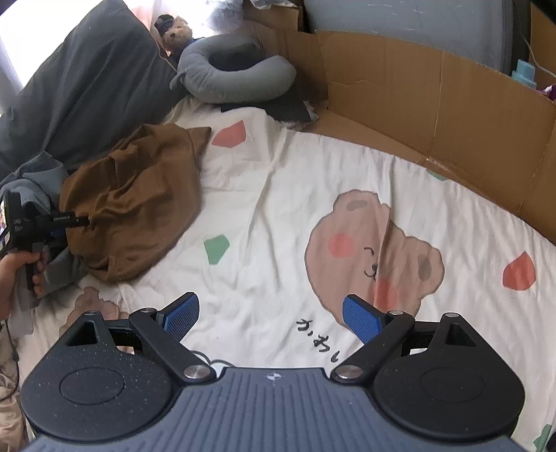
Need the closer of the spot at pixel column 169, row 199 and the spot at pixel column 139, row 275 to the camera.
The nearer one is the spot at pixel column 139, row 275.
i need the depth for the spot at pixel column 493, row 313
Round it.
Estimated at 0.23 meters.
Is the spot at pixel column 416, row 81 farther from the camera than the spot at pixel column 244, row 85, or is it the other way around?
My answer is the spot at pixel column 244, row 85.
How far would I have to move to get from the spot at pixel column 139, row 275 to the spot at pixel column 244, row 85 in a straight line? Round it.
Around 0.44 meters.
